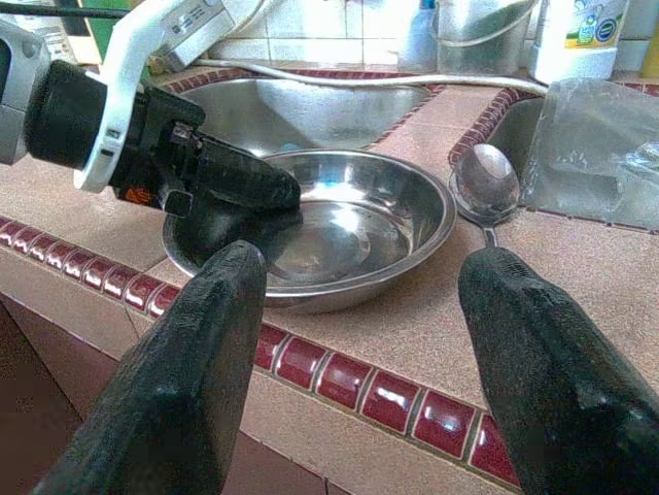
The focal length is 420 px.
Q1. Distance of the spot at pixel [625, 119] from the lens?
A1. around 0.439 meters

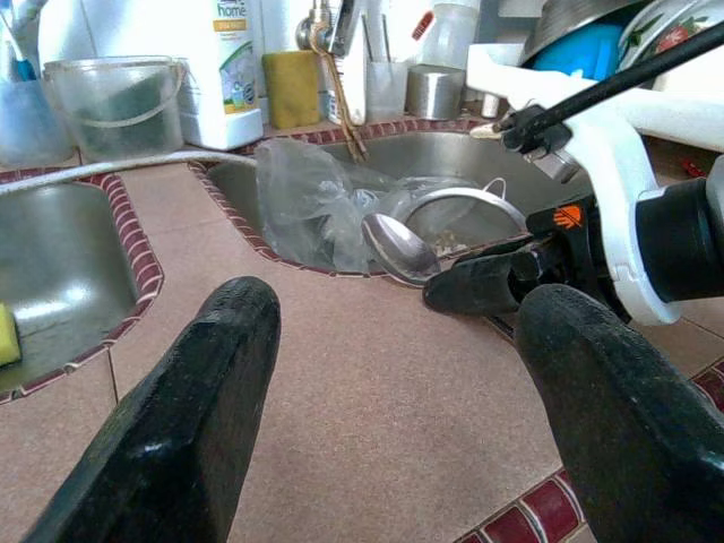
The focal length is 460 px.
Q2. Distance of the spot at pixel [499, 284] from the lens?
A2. around 0.213 meters

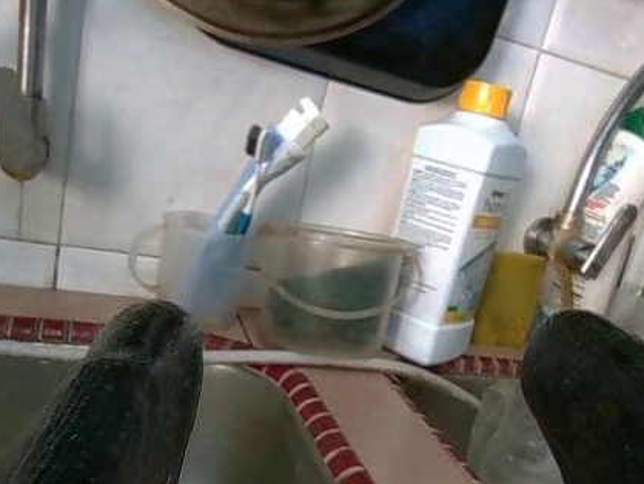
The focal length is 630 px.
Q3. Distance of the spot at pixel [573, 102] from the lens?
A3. around 0.600 meters

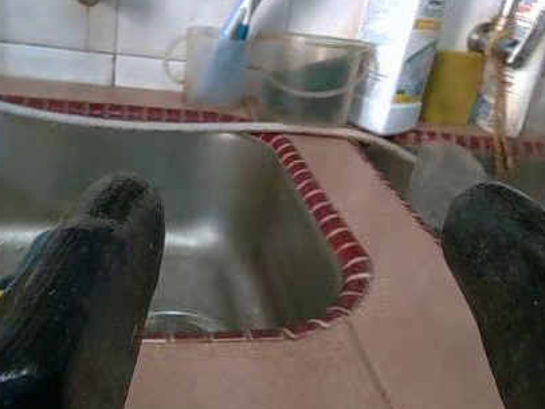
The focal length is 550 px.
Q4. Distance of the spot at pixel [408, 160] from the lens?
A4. around 0.582 meters

